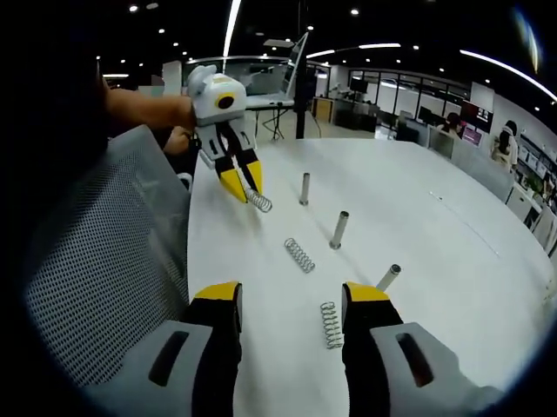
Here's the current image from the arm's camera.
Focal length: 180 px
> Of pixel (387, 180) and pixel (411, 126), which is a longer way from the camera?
pixel (411, 126)
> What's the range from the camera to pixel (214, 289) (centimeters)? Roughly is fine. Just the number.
9
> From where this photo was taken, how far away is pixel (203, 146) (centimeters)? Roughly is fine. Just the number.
22
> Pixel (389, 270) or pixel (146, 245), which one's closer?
pixel (389, 270)
